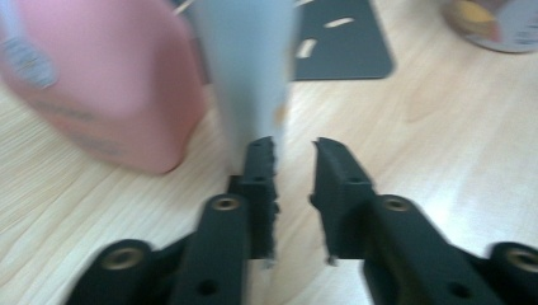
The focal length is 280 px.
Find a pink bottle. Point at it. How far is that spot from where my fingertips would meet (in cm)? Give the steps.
Where the fingertips would meet: at (292, 170), depth ≈ 11.4 cm
Pink bottle: at (99, 66), depth ≈ 10.5 cm
Forward = object depth - fingertip depth = 10.5 - 11.4 = -0.9 cm
Right of the fingertips ≈ -7.5 cm
Down from the fingertips ≈ -4.0 cm
Straight-line distance = √(forward² + right² + down²) = √((-0.9)² + (-7.5)² + (-4.0)²) = 8.5 cm
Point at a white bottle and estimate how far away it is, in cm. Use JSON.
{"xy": [248, 28], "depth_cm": 8.9}
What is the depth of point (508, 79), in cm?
20.9
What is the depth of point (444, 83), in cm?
20.7
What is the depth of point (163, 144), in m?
0.147
